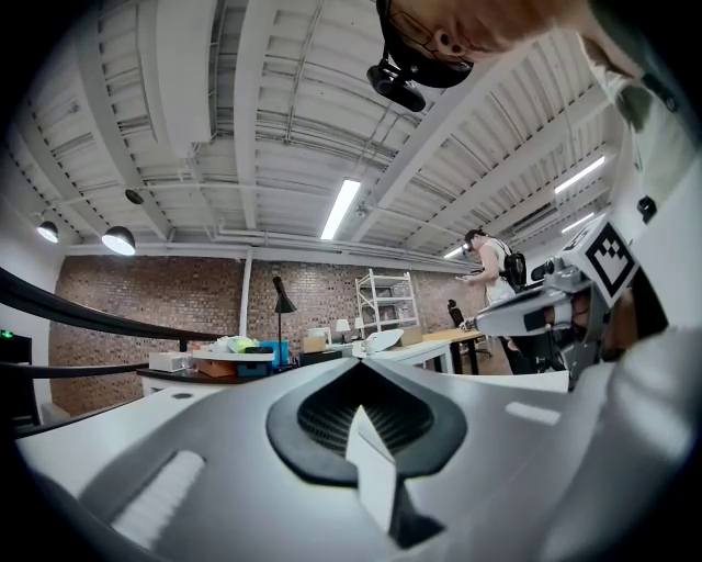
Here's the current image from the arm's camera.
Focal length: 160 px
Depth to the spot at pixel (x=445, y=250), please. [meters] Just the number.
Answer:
4.83
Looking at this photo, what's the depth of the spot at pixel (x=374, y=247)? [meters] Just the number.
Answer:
3.48
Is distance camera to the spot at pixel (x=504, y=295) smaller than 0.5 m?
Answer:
No
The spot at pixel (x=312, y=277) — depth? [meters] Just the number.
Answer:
3.23
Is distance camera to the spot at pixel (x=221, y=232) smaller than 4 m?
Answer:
Yes
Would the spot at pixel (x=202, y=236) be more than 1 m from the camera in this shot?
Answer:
Yes
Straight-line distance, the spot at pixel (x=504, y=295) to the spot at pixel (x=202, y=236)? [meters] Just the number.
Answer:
4.60
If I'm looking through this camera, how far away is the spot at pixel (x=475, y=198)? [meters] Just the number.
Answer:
2.49
